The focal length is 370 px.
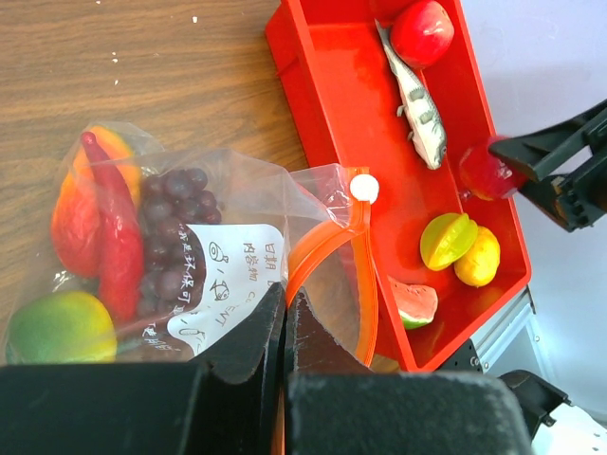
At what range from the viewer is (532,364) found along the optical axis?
0.66 m

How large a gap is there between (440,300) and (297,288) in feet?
1.47

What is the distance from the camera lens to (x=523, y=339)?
2.115 ft

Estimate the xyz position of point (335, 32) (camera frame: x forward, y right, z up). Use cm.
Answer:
(46.8, 3.3, 25.2)

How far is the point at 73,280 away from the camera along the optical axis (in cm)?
29.3

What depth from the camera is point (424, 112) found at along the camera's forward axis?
493 millimetres

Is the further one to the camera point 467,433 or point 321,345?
point 321,345

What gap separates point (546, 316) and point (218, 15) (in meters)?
0.70

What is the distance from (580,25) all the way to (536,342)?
510 millimetres

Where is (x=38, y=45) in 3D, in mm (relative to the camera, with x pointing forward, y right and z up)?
(295, -219, 150)

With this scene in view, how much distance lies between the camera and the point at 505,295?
499mm

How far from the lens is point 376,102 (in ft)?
1.63

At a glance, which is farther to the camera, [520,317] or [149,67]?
[520,317]

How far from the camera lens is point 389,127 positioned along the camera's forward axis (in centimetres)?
50.7

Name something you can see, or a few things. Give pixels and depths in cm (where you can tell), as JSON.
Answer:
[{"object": "red pepper", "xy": [114, 237], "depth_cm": 30.1}, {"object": "green fruit", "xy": [62, 327], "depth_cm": 27.9}, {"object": "orange fruit", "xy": [66, 218], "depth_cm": 29.1}, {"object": "bag", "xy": [218, 256]}]

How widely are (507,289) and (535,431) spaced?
18.7cm

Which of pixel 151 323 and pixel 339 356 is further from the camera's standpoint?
pixel 151 323

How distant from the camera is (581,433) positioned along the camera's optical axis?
363mm
